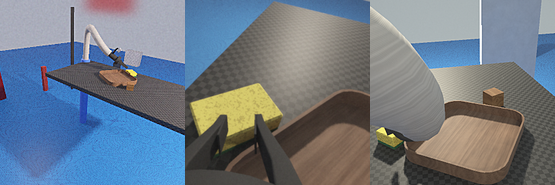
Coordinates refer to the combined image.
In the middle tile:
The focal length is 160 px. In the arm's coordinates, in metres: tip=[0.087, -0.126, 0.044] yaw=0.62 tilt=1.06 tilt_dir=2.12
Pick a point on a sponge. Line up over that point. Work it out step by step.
Sponge: pixel (237, 113)
Going straight down, the gripper lands at: (239, 151)
Gap right in the image ~ -0.004 m
Gap up in the image ~ 0.026 m
Image right, in the arm's axes = (cos(yaw), sin(yaw)) = (cos(0.62), sin(0.62)) = (0.814, 0.581)
Image up, in the arm's axes = (-sin(yaw), cos(yaw)) = (-0.581, 0.814)
Move = gap right * image right + gap up * image up = -0.004 * (0.814, 0.581) + 0.026 * (-0.581, 0.814) = (-0.018, 0.019) m
New position = tip + move = (0.087, -0.126) + (-0.018, 0.019) = (0.069, -0.107) m
Distance to move = sqrt((-0.018)**2 + 0.019**2) = 0.026 m
Lined up before the move (within 0.02 m)? 0.026 >= 0.02, so no
